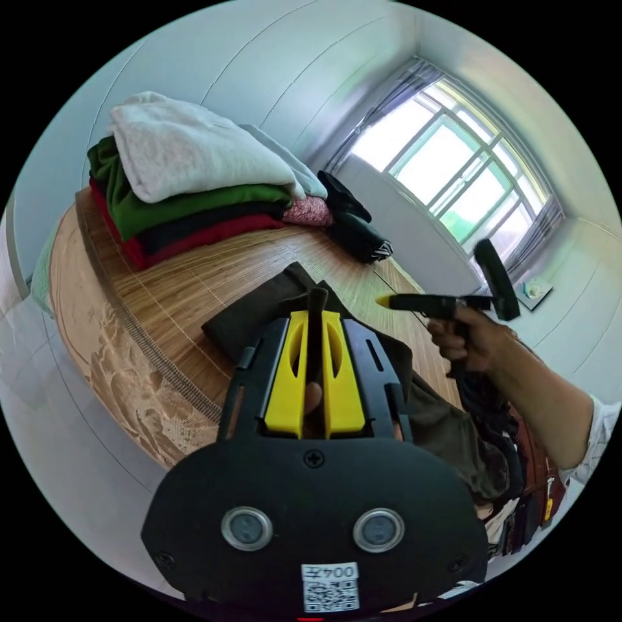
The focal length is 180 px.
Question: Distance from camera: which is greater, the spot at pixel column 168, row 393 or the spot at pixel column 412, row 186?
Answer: the spot at pixel column 412, row 186

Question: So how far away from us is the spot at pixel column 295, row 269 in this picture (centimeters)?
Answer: 39.1 cm

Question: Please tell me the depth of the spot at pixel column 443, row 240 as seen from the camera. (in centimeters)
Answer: 201.3 cm

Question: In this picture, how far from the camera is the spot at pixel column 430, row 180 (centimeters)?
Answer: 175.7 cm

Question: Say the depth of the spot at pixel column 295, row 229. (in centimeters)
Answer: 60.5 cm

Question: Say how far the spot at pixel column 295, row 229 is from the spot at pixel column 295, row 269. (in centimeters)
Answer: 29.7 cm

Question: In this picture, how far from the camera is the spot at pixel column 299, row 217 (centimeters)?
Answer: 55.7 cm

